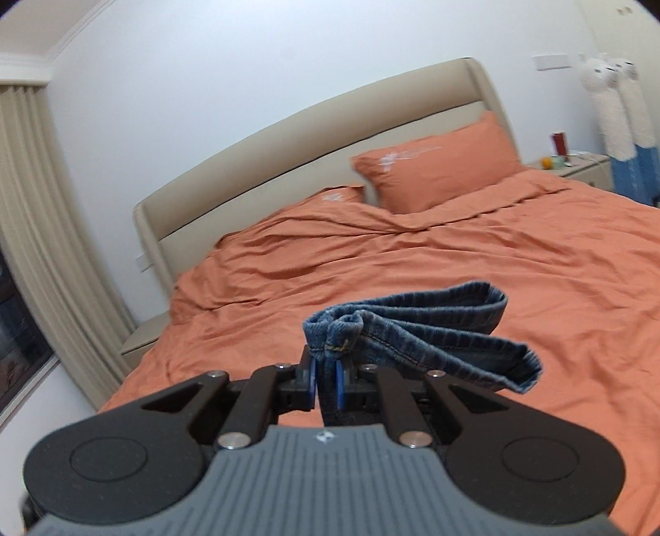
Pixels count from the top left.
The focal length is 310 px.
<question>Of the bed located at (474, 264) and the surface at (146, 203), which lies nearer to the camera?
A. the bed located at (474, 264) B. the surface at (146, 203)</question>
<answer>A</answer>
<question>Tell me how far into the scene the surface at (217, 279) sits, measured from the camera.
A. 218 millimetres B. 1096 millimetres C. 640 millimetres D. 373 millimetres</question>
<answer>B</answer>
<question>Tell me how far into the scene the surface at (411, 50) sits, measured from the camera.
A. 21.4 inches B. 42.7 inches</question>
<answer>B</answer>
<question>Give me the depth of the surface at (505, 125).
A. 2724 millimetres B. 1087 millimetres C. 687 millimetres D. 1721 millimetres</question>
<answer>B</answer>
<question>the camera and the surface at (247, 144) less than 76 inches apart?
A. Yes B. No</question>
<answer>A</answer>
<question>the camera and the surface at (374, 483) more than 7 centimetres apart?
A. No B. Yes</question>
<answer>A</answer>
